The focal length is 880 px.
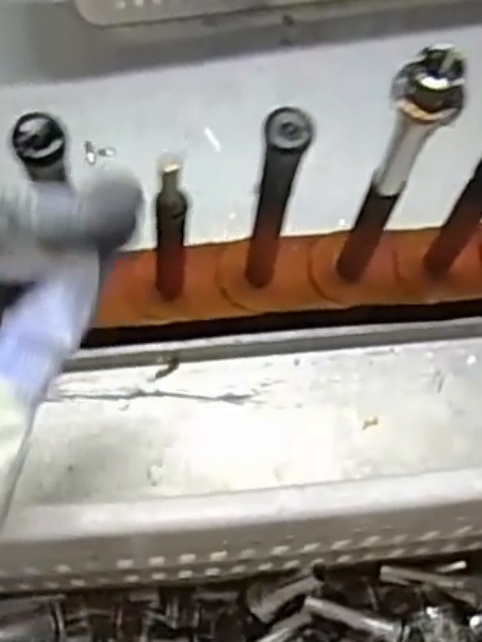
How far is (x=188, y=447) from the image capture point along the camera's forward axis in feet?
1.599

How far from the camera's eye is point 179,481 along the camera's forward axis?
48.2 cm

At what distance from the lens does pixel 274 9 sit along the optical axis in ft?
2.036

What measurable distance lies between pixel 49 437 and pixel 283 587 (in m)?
0.190

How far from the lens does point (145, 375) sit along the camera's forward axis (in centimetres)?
50.2

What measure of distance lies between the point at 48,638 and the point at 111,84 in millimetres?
348

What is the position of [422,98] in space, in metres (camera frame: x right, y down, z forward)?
(0.069, -0.084, 0.362)

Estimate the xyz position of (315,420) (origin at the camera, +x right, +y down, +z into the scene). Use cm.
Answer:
(4.2, 5.8, 50.1)

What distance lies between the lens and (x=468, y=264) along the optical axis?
52.5cm

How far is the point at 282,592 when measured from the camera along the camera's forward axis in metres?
0.558

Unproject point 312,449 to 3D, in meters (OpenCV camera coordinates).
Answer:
(0.040, 0.074, 0.494)

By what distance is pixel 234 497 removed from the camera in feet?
1.216

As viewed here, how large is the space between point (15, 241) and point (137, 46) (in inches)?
14.34

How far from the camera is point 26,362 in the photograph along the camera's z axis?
0.889 ft

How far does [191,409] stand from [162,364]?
0.031 metres

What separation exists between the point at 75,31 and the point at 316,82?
165mm

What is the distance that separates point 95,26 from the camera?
0.610 metres

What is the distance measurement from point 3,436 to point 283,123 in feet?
0.618
